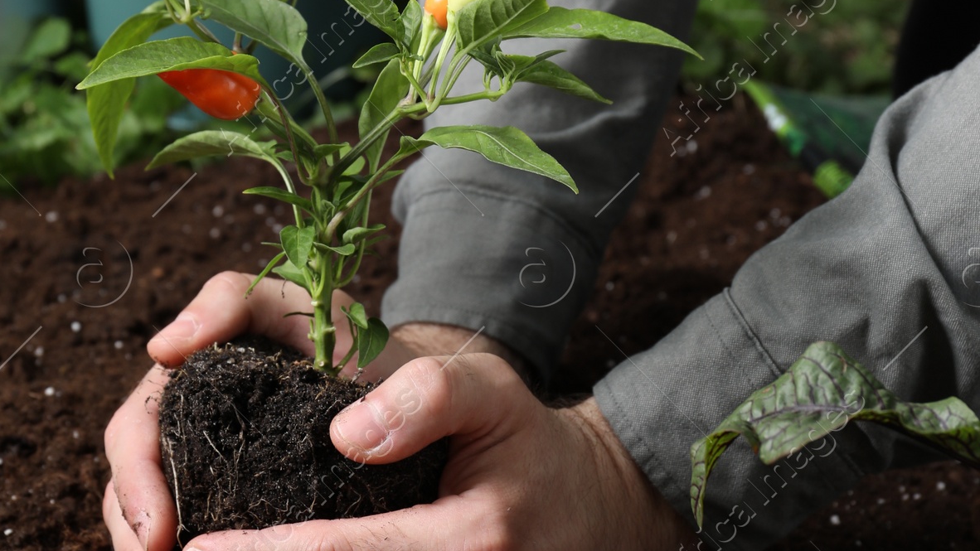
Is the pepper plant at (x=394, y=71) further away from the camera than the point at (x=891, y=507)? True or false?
false
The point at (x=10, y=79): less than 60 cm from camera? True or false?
false
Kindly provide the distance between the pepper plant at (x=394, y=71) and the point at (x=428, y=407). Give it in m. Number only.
0.128
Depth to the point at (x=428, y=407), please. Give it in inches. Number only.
32.8
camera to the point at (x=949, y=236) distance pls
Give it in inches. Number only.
34.1
